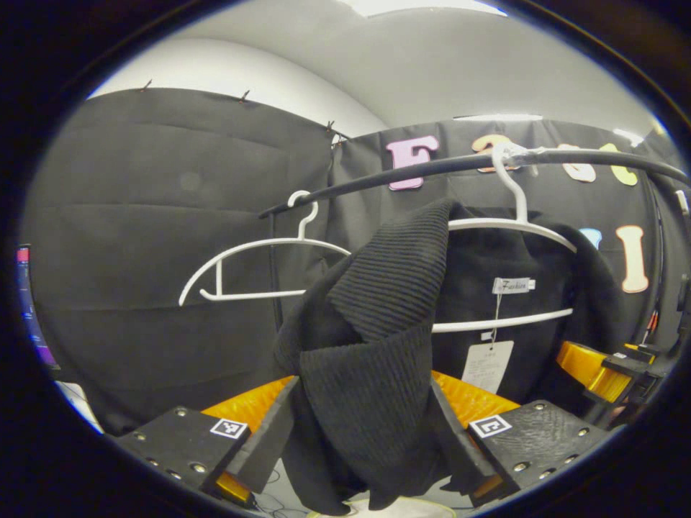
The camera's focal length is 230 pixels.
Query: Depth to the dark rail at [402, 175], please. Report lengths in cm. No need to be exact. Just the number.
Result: 24
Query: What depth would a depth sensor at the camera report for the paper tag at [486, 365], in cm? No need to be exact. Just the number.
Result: 18
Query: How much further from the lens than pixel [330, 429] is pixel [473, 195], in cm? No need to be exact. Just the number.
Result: 81
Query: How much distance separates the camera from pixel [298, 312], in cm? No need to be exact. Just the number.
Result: 16
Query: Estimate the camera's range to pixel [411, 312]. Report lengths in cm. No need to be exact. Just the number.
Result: 11
